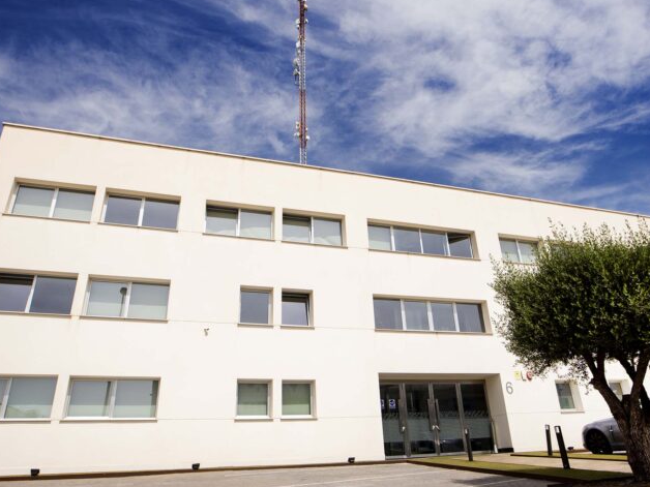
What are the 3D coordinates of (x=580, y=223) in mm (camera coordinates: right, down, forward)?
(12763, -1024, 23600)

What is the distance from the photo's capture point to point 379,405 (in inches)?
696

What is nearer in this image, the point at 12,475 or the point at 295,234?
the point at 12,475

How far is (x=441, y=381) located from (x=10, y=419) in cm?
1447

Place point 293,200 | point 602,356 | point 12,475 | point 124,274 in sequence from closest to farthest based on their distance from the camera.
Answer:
point 602,356, point 12,475, point 124,274, point 293,200

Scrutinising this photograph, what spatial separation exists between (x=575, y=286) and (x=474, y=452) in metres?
11.3

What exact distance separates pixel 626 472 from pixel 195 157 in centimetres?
1656

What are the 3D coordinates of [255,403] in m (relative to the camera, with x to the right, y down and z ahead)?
(-2.32, 5.34, 16.64)

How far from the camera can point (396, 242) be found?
2040cm

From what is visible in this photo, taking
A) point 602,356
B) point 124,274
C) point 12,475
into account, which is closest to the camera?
point 602,356

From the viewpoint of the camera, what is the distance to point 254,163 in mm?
19404

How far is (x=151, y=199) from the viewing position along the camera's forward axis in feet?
59.4

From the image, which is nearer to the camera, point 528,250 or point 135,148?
point 135,148

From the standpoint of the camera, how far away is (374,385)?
17.8 meters

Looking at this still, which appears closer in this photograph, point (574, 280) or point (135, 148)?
point (574, 280)

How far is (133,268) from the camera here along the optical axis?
16641 mm

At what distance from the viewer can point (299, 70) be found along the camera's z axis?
106 feet

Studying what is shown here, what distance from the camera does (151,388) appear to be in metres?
15.8

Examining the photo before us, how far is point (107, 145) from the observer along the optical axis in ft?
58.5

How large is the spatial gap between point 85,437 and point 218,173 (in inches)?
386

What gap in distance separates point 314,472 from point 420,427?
546 centimetres

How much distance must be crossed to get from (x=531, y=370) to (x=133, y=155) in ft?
49.7

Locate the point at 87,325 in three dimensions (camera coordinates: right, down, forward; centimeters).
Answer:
(-744, 252, 1559)
